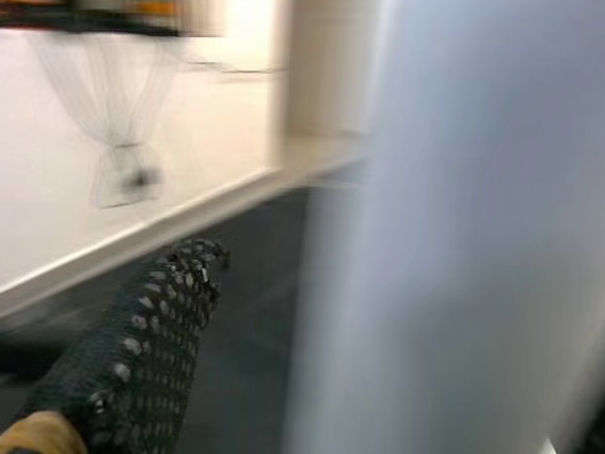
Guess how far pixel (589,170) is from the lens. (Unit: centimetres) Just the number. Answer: 5.0
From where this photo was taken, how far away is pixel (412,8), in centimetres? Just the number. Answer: 5.1
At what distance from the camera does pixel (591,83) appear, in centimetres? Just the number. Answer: 5.0
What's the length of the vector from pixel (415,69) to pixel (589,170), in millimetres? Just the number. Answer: 23
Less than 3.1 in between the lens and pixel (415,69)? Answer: yes
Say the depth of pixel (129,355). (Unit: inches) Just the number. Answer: 2.4
